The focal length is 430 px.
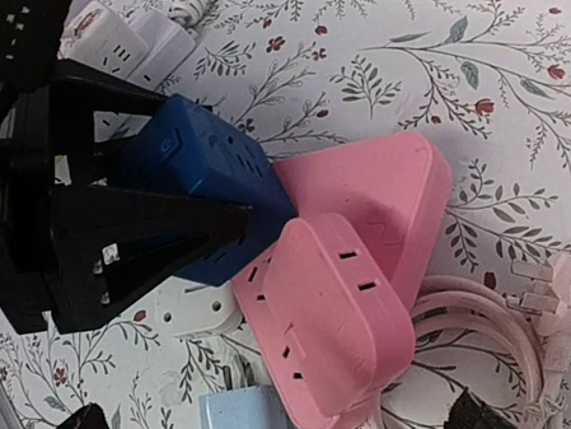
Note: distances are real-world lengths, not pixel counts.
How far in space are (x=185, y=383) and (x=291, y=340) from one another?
0.115 metres

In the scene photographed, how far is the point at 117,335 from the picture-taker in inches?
10.99

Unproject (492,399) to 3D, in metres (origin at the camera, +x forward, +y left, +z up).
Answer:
(0.171, -0.095, -0.084)

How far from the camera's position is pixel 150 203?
0.141 metres

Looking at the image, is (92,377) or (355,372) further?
(92,377)

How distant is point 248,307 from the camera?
7.96 inches

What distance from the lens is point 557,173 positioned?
0.642 feet

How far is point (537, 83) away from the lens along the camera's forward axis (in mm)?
219

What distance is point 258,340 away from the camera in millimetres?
191

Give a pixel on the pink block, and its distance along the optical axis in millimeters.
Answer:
(341, 318), 130 millimeters

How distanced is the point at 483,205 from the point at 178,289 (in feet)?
0.613

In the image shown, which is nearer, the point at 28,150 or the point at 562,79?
the point at 28,150

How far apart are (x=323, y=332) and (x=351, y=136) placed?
152 millimetres

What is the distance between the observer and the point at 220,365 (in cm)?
23.7

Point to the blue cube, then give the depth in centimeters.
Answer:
(201,178), 15.7 centimeters

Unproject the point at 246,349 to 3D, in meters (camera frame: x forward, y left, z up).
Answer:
(0.234, 0.022, -0.075)

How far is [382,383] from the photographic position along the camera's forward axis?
0.408ft

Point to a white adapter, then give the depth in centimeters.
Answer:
(183,311), 25.8 centimeters

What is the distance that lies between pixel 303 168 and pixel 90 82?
105mm

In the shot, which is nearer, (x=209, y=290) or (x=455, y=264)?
(x=455, y=264)

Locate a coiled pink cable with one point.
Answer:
(500, 351)
